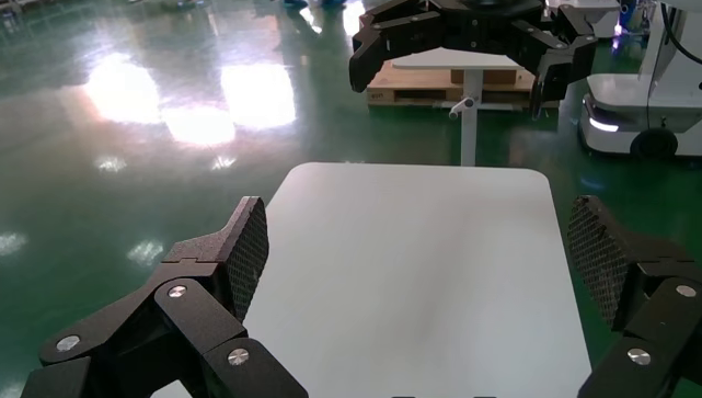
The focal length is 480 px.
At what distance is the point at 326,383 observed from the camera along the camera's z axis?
0.568 meters

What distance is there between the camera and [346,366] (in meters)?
0.582

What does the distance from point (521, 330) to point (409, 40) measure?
406 mm

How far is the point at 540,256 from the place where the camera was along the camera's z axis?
0.727m

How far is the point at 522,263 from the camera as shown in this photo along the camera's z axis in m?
0.713

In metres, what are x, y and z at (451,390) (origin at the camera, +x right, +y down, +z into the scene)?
(0.118, 0.223, 0.553)

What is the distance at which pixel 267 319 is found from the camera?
2.121 feet

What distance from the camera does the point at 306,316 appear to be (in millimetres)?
648

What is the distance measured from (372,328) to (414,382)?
92 millimetres

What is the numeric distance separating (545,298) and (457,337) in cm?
15.0

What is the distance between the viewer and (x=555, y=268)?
2.322 feet

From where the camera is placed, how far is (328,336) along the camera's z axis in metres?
0.620

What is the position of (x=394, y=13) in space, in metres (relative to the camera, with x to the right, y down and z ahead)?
(0.042, -0.176, 0.445)

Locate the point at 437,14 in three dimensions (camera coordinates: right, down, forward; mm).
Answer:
(79, -167, 424)

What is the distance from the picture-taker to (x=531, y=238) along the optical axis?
757mm
